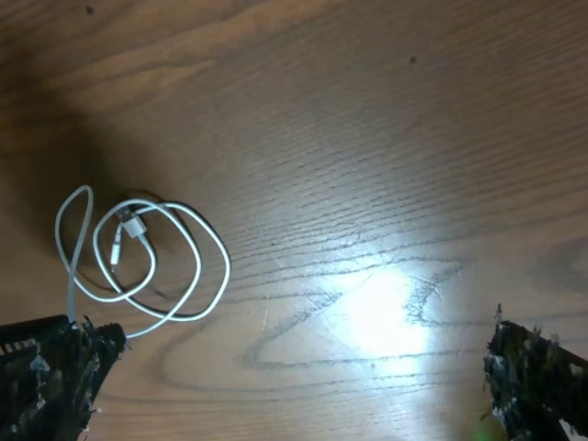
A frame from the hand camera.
Camera-wise, the point at column 572, row 156 or the point at column 214, row 333, which is closer?
The point at column 572, row 156.
Estimate how far the point at column 572, row 310 lies from the point at column 375, row 232 in the physical scene. Use cm.
Approximately 13.9 centimeters.
Depth reading at the point at column 348, row 309? Use cm.
Approximately 29.9 centimeters.
Give the 3D distance separating the point at column 214, row 333 and the point at column 348, row 309. Use cm.
Approximately 11.5 centimeters.
Estimate depth: the point at column 506, row 211. Use cm.
Approximately 25.3 centimeters.
Estimate how far from the lens the point at column 375, row 232 is. Use cm.
Approximately 27.4 centimeters.
Need depth of the point at column 354, row 409 from the camera. Use cm.
Approximately 33.1 centimeters.
depth of the point at column 572, row 310
Use cm.
Approximately 26.7 centimeters.
